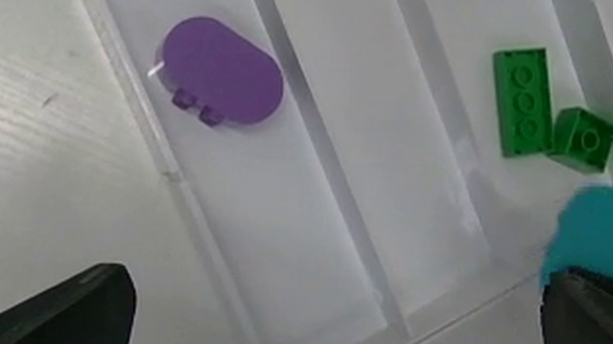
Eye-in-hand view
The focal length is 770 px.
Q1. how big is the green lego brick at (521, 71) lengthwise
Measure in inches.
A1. 2.5 inches

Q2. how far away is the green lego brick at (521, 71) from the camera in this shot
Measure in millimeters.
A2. 469 millimeters

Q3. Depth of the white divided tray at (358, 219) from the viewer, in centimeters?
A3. 43.7 centimeters

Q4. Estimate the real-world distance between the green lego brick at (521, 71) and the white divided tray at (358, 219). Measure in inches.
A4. 5.4 inches

